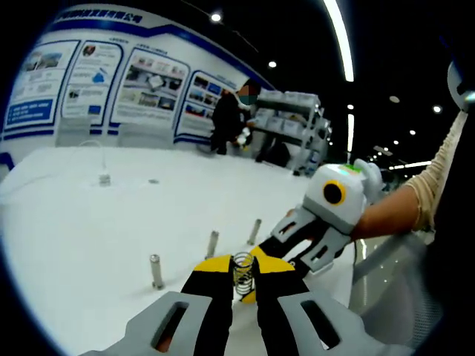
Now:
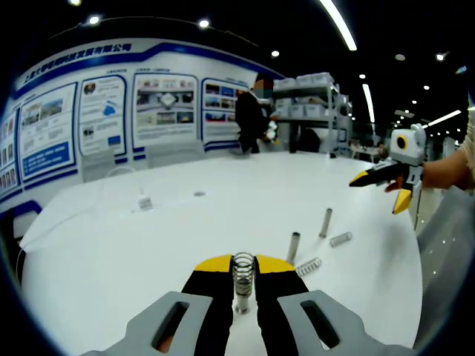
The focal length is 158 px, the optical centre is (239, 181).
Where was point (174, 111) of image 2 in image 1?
[157, 95]
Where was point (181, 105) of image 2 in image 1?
[166, 91]
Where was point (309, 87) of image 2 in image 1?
[294, 104]
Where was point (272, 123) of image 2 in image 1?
[245, 129]
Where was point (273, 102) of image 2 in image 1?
[255, 110]
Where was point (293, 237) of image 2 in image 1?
[212, 236]
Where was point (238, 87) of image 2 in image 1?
[225, 87]
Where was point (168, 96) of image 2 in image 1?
[156, 79]
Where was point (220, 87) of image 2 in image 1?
[208, 82]
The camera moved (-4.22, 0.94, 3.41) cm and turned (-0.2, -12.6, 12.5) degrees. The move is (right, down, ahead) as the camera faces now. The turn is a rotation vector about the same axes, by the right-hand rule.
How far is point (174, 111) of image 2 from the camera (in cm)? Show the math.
Same point in image 1: (157, 95)
Lens distortion: too large to triangulate
Depth ≈ 183.5 cm
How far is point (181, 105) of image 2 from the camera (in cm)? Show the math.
Same point in image 1: (166, 91)
Lens distortion: too large to triangulate
Depth ≈ 187.1 cm
